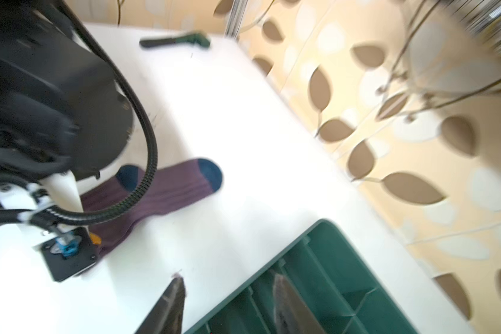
Q1. In gripper-forward terms, how far away is the purple sock near (171, 192) from the tips? I need it in centimetres. Answer in a sentence.
A1. Looking down the gripper's axis, the fingertips are behind the purple sock near (171, 192) by 23.4 cm.

Q2. how far sideways is the purple sock near (171, 192) from the tool tip
I need it in centimetres. Answer in a sentence.
A2. The left/right displacement of the purple sock near (171, 192) relative to the tool tip is 9.5 cm to the left.

